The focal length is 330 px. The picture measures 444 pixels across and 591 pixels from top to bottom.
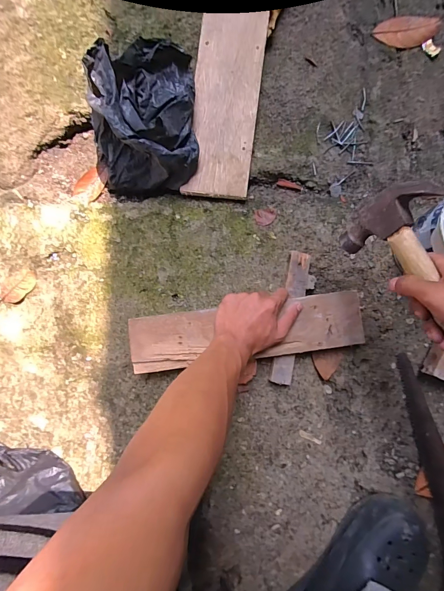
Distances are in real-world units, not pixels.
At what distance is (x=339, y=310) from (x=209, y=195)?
0.279 meters

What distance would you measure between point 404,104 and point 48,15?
25.28 inches

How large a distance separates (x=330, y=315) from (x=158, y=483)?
372mm

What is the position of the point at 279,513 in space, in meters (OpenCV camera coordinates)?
(0.091, 0.345, 0.517)

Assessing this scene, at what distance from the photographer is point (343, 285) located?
1.759 ft

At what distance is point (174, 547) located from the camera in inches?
7.39

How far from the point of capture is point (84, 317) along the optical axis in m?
0.545

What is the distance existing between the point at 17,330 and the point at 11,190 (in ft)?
0.823

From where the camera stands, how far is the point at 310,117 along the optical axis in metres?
0.558

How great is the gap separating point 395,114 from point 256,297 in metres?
0.395

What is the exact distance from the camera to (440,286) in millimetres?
306

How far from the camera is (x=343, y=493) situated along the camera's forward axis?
0.514 m

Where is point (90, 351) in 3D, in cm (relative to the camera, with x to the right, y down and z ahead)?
(-21.7, 9.3, 54.3)

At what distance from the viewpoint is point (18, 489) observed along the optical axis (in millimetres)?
506

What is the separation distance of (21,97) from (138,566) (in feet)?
2.343

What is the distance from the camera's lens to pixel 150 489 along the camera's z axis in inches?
7.80

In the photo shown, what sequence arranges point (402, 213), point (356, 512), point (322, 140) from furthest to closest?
point (322, 140)
point (356, 512)
point (402, 213)

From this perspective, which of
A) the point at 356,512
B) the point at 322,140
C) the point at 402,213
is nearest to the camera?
the point at 402,213

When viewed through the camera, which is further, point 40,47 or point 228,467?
point 40,47

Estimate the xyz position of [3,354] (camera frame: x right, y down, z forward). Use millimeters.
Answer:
(-365, 98, 548)

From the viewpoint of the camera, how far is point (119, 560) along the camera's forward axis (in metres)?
0.168

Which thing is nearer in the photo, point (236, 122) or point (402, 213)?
point (402, 213)

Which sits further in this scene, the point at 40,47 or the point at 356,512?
the point at 40,47
